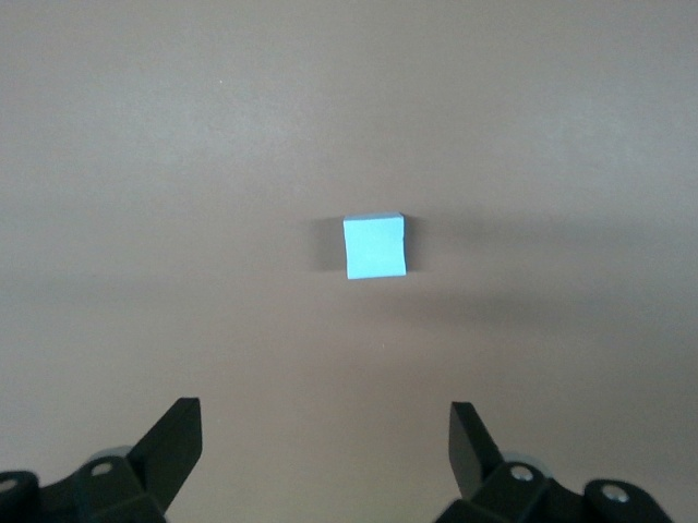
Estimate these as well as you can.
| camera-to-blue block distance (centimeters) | 42.9 |
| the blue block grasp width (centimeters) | 5.8 |
